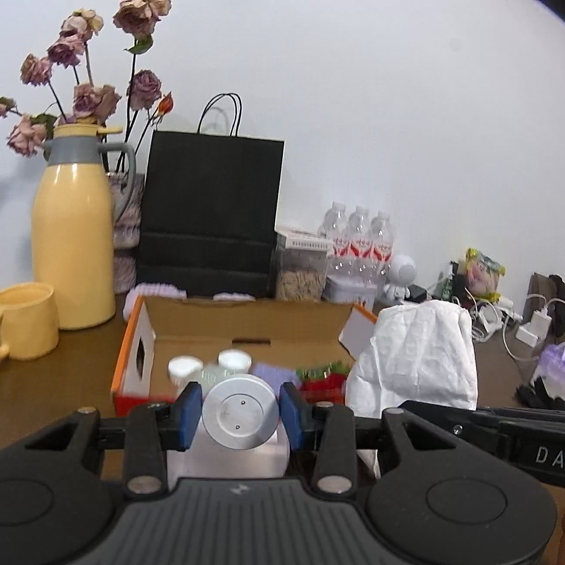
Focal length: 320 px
<question>If your backpack had only a little room left, which would be harder to squeeze in: the round lid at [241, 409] or the yellow mug? Return JSON.</question>
<answer>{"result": "the yellow mug"}</answer>
<question>If the image is revealed gradually from the bottom up, which of the round lid or the yellow jug appears last? Return JSON.</question>
<answer>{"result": "the yellow jug"}</answer>
<question>Which way, rightward or leftward in the camera's view, must the round lid be slid to knock into the yellow mug? Return JSON.</question>
<answer>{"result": "leftward"}</answer>
<question>If a flash went off at the camera, which object would its light reach last, the round lid or the yellow jug? Return JSON.</question>
<answer>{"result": "the yellow jug"}</answer>
<question>Would the yellow mug need a longer hook than the round lid to pull it in to the camera? Return JSON.</question>
<answer>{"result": "yes"}</answer>
<question>Suppose a light puff of air blows the round lid slightly toward the camera's left. Do the round lid and the yellow mug end up further apart or closer together? Return JSON.</question>
<answer>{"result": "closer together"}</answer>
